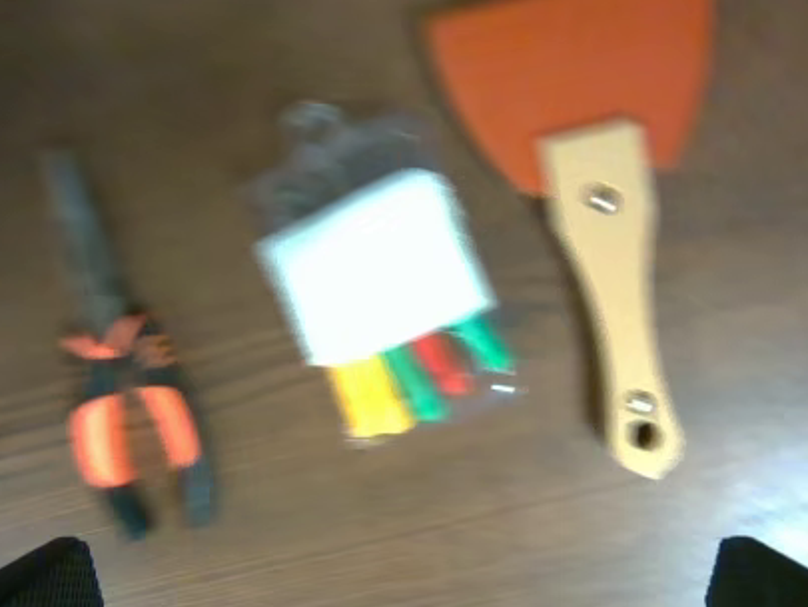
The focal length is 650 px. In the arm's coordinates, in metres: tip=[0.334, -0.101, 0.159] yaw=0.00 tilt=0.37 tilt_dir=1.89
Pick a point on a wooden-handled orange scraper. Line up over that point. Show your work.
Wooden-handled orange scraper: pixel (611, 236)
Where the gripper would land: (445, 394)
Offset right in the picture ≈ 0.059 m
Offset up in the picture ≈ 0.059 m
Picture right, in the arm's axes = (cos(yaw), sin(yaw)) = (cos(0.00), sin(0.00)) = (1.000, 0.000)
Picture up, in the arm's axes = (-sin(yaw), cos(yaw)) = (0.000, 1.000)
Move = offset right × picture right + offset up × picture up = 0.059 × (1.000, 0.000) + 0.059 × (0.000, 1.000) = (0.059, 0.059) m
Target = tip + move = (0.334, -0.101) + (0.059, 0.059) = (0.393, -0.042) m
Distance to move = √(0.059² + 0.059²) = 0.083 m
Already lined up (within 0.02 m)? 0.083 ≥ 0.02, so no
